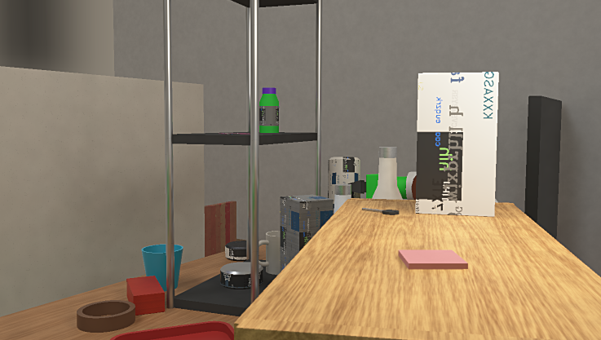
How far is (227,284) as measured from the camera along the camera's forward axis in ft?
3.61

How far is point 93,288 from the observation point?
1.42 metres

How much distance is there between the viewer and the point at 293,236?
3.085ft

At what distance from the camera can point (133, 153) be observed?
1.50 metres

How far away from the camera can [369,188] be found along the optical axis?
4.074 feet

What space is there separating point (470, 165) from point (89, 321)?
652mm

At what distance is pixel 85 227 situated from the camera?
139.0cm

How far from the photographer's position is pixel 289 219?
951 mm

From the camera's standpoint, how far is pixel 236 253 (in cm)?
138.6

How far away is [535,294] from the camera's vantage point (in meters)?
0.36

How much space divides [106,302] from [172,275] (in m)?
0.12

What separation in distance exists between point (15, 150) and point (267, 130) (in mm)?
548

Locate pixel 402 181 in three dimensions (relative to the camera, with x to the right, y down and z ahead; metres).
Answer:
(0.225, 0.025, 1.233)

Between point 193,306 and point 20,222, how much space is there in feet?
1.62

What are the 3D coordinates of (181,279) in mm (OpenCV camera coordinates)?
(-258, 237, 1233)

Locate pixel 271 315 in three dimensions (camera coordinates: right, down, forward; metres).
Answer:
(-0.016, 0.084, 0.325)

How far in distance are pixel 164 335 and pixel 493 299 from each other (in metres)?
0.66
